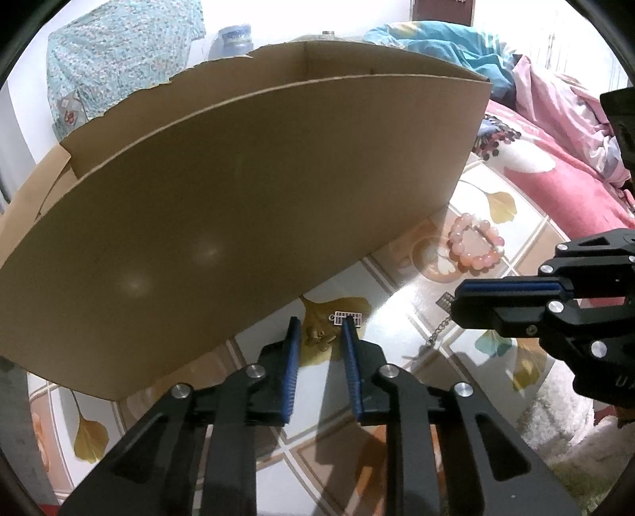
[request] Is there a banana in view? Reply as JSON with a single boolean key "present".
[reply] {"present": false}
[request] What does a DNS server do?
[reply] translates domain names into IP addresses
[request] How much distance separates the camera from the spot at x=401, y=296?
[reply] 5.4 inches
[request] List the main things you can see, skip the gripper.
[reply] cardboard box, pink beaded bracelet, small chain with metal charms, leaf-and-tile patterned surface, pink and blue fabrics, floral cloth
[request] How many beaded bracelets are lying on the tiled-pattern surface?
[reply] one
